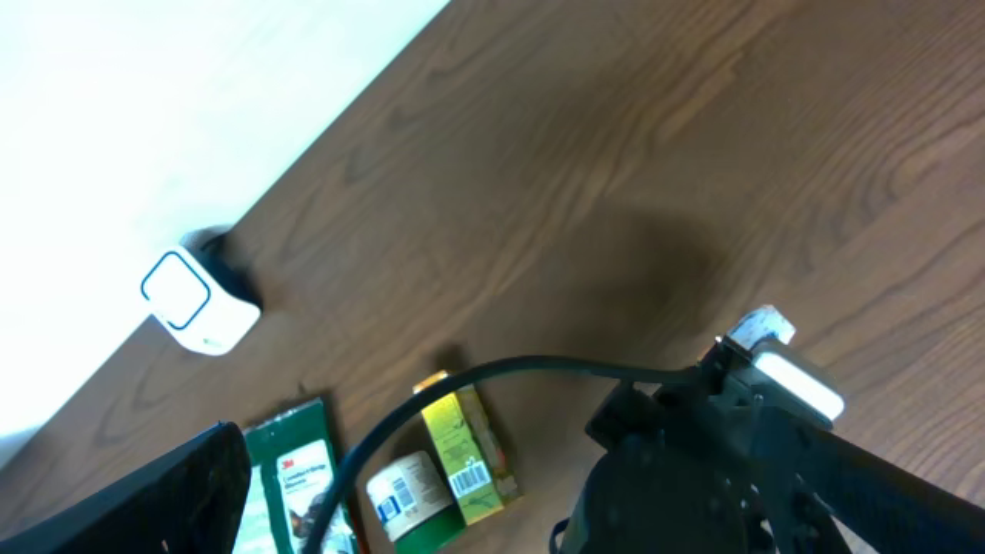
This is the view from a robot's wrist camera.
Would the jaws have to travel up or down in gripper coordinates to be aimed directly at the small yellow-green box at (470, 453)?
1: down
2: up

1

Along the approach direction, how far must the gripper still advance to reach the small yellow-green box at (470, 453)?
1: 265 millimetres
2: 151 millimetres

1

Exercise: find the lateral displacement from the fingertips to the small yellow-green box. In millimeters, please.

left 18 millimetres

